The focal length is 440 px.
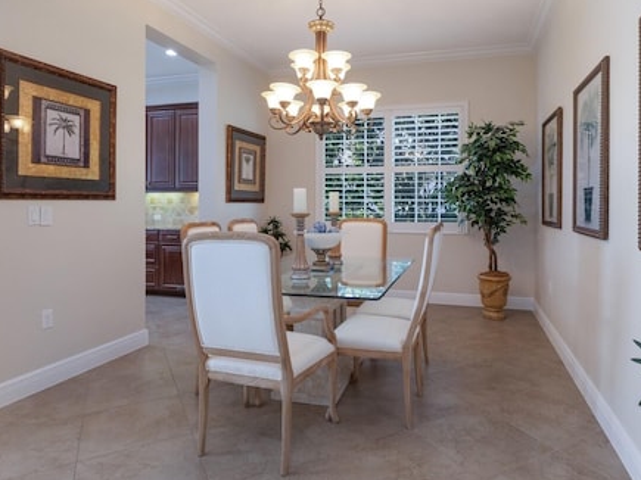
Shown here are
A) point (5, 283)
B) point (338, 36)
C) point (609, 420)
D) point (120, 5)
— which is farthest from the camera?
point (338, 36)

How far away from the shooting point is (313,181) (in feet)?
18.3

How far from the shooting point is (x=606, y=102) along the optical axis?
84.5 inches

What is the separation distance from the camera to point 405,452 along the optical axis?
2130 mm

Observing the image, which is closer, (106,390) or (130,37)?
(106,390)

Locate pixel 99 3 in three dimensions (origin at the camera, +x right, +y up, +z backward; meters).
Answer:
(-1.58, 1.71, -3.18)

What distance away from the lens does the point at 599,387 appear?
2.37 m

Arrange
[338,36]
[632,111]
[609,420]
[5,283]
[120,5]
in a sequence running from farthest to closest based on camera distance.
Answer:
[338,36], [120,5], [5,283], [609,420], [632,111]

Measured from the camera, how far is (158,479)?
1995 millimetres

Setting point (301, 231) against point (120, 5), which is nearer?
point (301, 231)

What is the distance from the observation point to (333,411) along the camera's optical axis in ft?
7.89

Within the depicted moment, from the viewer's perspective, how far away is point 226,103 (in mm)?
4768

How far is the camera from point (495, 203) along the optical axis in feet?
14.1

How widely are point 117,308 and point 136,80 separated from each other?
5.91 feet

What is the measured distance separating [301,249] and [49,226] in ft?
5.34

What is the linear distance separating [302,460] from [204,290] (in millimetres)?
899

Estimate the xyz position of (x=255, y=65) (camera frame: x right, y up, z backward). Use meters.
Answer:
(-0.78, 2.13, -5.30)

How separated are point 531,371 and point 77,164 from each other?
3425 millimetres

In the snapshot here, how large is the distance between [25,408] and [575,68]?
401 centimetres

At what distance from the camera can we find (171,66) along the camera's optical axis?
555 cm

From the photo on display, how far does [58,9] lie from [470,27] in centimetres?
345

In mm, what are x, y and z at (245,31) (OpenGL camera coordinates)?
(-751, 2113, -4386)

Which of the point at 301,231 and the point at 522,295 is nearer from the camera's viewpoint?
the point at 301,231
